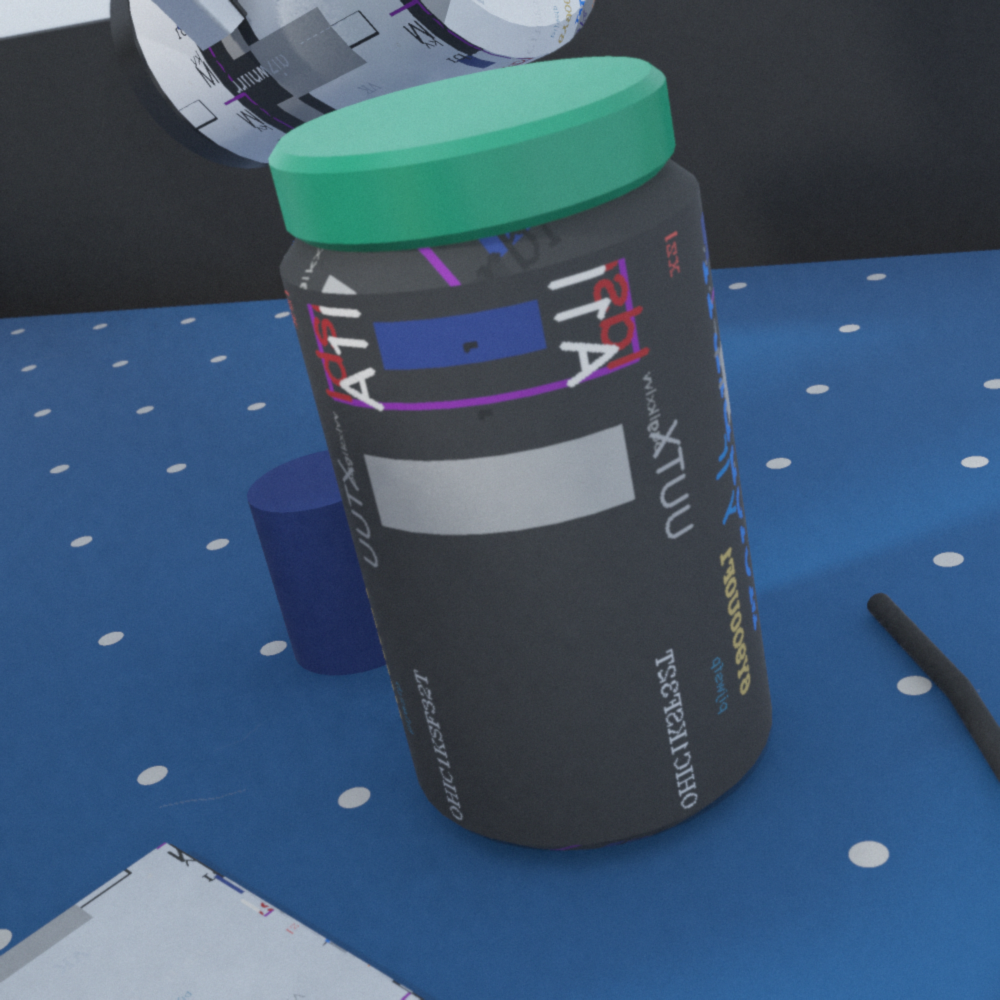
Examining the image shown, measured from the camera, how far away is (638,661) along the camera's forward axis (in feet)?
0.785

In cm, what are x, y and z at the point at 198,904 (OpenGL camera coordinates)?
(-5.3, -7.2, -25.1)

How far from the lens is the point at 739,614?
254mm

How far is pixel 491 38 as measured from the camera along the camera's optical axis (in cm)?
35.4

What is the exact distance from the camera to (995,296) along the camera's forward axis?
18.73 inches

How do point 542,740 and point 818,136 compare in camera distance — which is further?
point 818,136

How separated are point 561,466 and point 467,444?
15 millimetres

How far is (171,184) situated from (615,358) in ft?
1.686

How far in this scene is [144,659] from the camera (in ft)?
1.189

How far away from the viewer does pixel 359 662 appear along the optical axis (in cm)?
33.4

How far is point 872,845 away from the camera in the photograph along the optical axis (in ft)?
0.811

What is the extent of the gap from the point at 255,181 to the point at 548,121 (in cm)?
48.3

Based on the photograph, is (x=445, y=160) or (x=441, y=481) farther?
(x=441, y=481)

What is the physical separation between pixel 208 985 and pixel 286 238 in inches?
19.23

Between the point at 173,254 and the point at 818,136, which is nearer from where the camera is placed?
the point at 818,136

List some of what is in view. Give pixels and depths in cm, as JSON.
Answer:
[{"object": "jar", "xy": [533, 443], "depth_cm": 22.0}]

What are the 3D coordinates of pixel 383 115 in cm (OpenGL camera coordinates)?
(-2.0, 6.5, -23.9)

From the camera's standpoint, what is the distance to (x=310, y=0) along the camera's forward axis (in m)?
0.358
